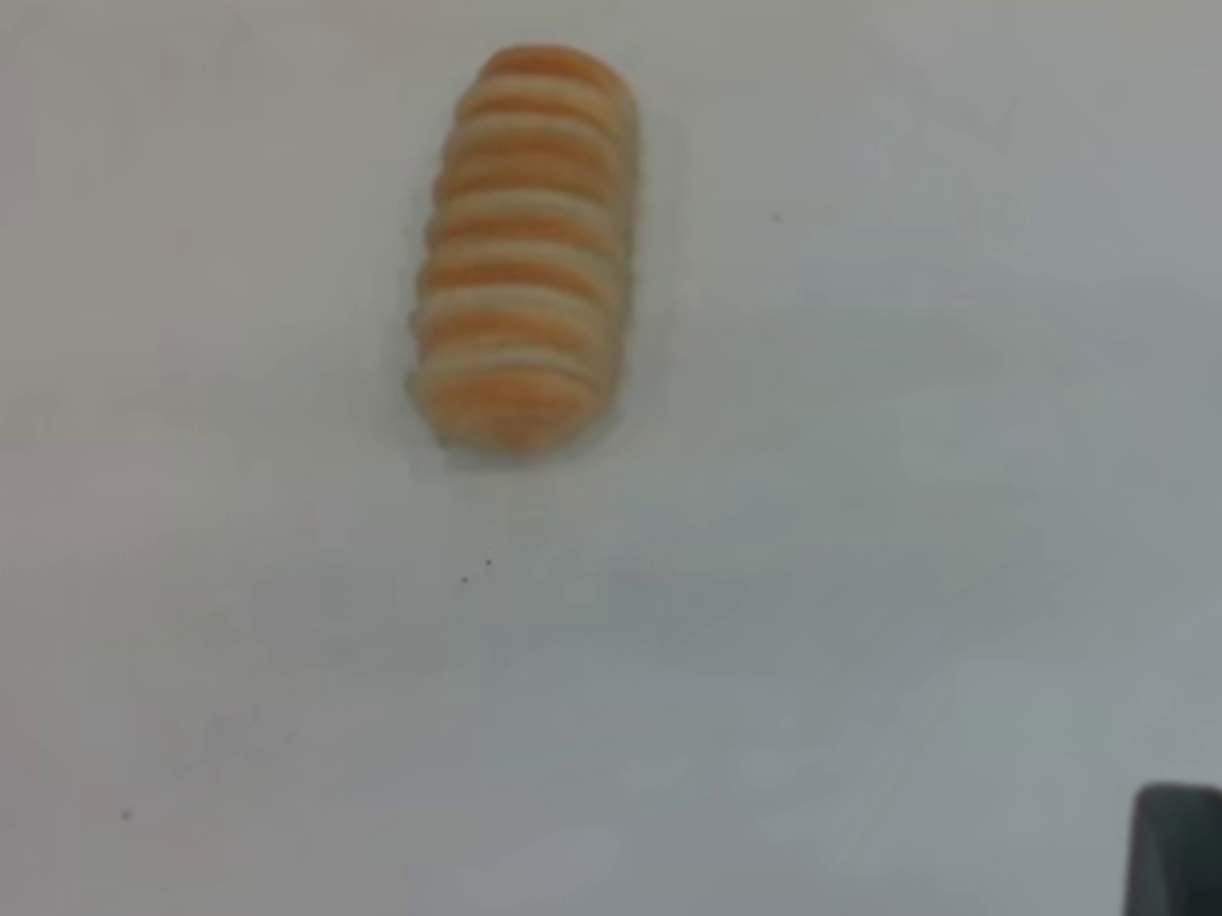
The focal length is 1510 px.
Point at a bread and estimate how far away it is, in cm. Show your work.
Location: (523, 250)
Edges: (426, 236), (634, 264)
Apparent span = √((634 - 426)² + (264 - 236)²) = 210 px
Actual span ≈ 6.5 cm
Depth = focal length · actual span / apparent span = 1510 · 6.5 / 210 = 46.7 cm
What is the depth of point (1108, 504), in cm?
47.3
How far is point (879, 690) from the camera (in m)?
0.44
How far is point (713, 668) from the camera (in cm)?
44.5
